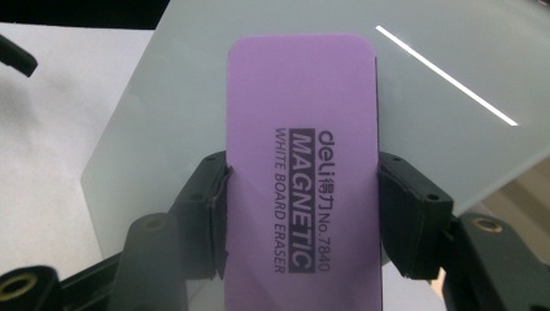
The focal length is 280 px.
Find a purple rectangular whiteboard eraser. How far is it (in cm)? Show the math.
Location: (302, 267)
Edge pixels: (234, 172), (375, 172)
Span in pixels = 375 - 234 = 141 px
Physical span ≈ 4.5 cm
Depth = focal length × physical span / span in pixels = 280 × 4.5 / 141 = 8.9 cm
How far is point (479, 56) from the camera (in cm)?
11.0
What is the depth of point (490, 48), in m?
0.109
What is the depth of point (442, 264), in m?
0.071
